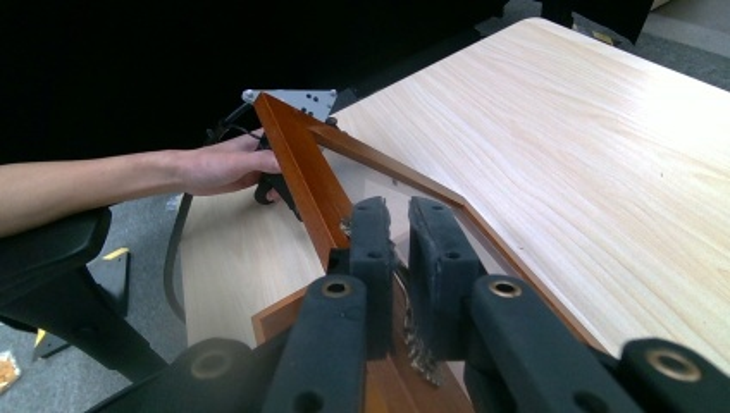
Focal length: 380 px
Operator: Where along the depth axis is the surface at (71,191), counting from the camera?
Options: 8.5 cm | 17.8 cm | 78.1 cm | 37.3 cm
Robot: 37.3 cm
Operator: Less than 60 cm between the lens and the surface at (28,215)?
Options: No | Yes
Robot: Yes
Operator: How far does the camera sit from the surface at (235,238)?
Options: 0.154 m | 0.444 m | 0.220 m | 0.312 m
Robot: 0.444 m
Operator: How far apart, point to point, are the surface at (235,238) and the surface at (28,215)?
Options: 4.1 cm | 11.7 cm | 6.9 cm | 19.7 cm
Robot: 19.7 cm
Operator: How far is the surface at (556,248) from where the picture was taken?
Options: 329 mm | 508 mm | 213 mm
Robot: 329 mm
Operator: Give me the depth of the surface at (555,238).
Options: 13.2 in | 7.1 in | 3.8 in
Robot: 13.2 in
